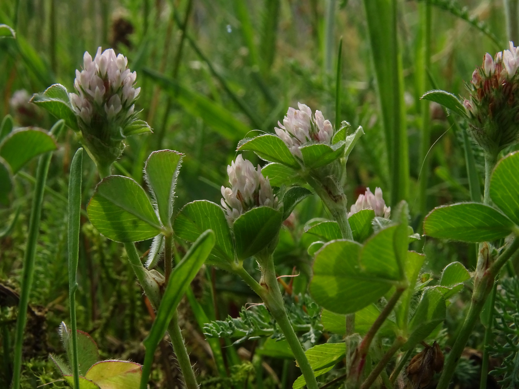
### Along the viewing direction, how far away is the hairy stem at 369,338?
9.8 cm.

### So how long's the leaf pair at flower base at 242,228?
1.9 cm.

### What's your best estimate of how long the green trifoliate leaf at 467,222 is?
1.2 cm.

